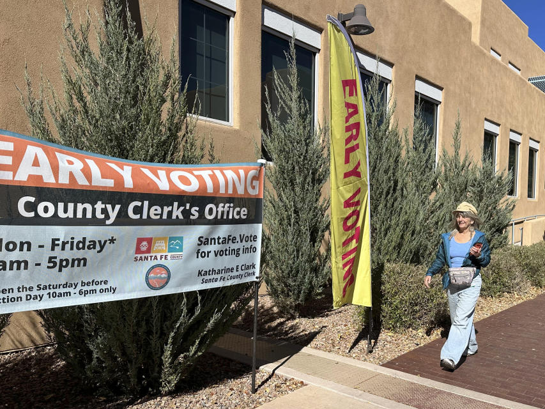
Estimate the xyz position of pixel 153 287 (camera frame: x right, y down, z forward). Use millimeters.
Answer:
(-880, 615, 3527)

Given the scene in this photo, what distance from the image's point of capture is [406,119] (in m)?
12.2

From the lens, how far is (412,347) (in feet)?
19.0

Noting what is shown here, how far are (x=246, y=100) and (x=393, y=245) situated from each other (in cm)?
351

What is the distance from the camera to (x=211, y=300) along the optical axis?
163 inches

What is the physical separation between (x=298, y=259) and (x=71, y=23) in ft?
14.0

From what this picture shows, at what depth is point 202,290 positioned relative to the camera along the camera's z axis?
4.22m

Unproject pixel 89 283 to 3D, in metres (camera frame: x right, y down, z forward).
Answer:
(-1.23, 0.53, 3.22)

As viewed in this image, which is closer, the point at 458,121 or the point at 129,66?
the point at 129,66

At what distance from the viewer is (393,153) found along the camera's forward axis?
26.6ft

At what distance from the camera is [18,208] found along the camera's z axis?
9.58 feet

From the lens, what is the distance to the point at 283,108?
9.11m

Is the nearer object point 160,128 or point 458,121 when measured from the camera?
point 160,128

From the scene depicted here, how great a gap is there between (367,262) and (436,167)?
7344mm

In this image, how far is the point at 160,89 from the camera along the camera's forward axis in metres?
4.07

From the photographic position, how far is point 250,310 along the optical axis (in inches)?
303

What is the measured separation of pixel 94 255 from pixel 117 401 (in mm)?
1551

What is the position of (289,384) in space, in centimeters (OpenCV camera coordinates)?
(16, 171, 450)

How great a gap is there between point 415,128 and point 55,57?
6836 mm

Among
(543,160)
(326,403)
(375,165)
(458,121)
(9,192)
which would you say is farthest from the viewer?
(543,160)

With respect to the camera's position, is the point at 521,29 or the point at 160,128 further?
the point at 521,29

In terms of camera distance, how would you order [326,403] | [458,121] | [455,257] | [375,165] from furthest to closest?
[458,121], [375,165], [455,257], [326,403]

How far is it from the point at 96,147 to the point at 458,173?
960 centimetres
